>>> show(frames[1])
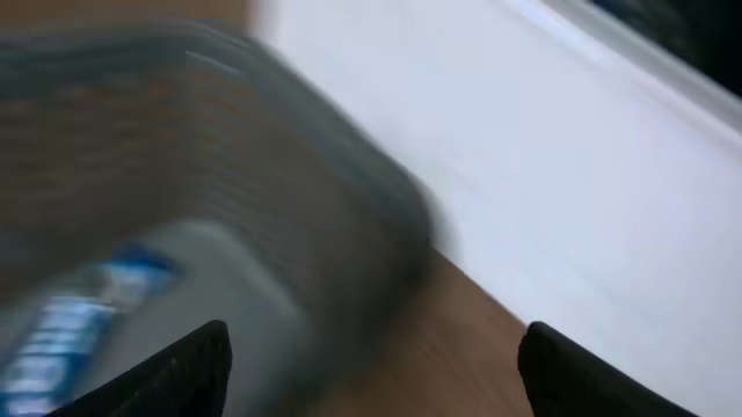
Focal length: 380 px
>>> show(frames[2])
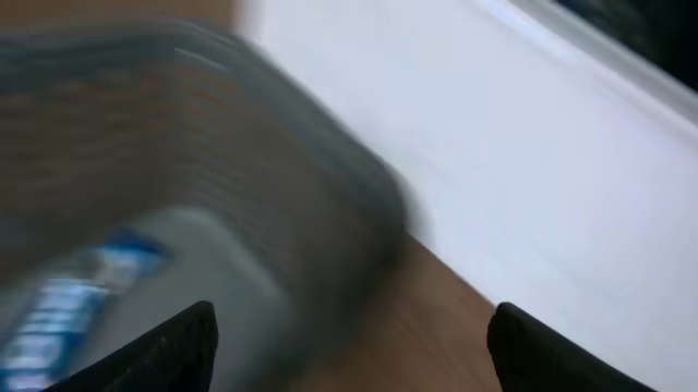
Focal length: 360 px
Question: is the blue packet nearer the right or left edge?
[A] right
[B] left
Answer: B

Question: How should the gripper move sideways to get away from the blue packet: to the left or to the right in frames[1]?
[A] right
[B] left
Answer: A

